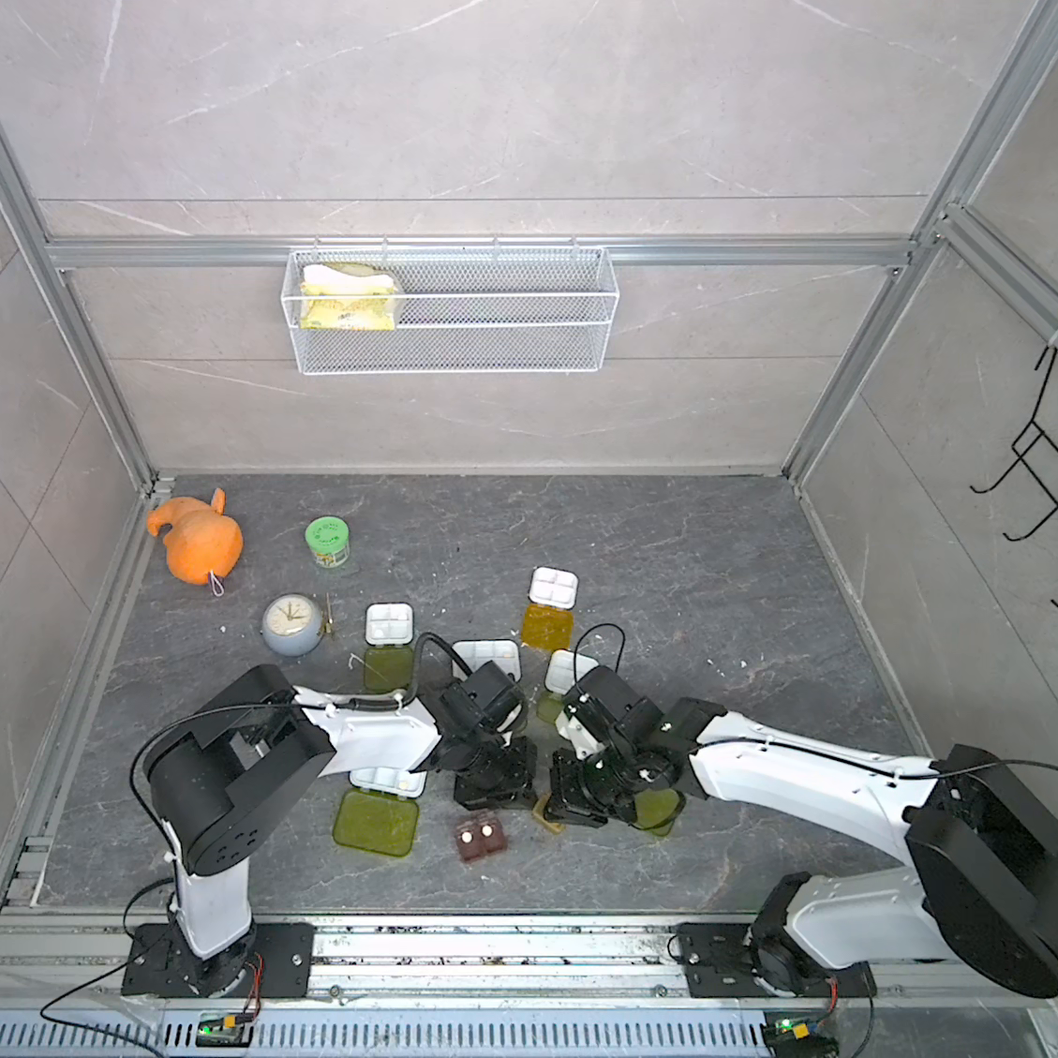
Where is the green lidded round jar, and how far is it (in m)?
(327, 537), 1.078 m
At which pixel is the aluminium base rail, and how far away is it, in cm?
(573, 972), 74.6 cm
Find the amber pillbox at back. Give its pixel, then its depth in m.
(547, 620), 1.040 m
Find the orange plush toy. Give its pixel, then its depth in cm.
(202, 542), 103.0 cm
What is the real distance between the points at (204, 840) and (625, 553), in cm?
82.4
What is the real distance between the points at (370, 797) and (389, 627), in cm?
24.5
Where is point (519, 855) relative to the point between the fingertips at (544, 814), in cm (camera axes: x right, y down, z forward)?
-3.1, 4.8, -0.2
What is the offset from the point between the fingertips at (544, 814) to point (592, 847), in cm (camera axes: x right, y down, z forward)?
5.9, 4.2, 0.5
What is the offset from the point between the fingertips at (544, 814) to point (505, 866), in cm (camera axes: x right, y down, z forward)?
-4.9, 5.8, -0.8
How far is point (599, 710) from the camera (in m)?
0.697
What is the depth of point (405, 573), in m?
1.092
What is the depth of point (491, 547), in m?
1.133
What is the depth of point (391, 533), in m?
1.148
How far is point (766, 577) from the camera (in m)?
1.089
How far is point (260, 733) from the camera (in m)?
0.535
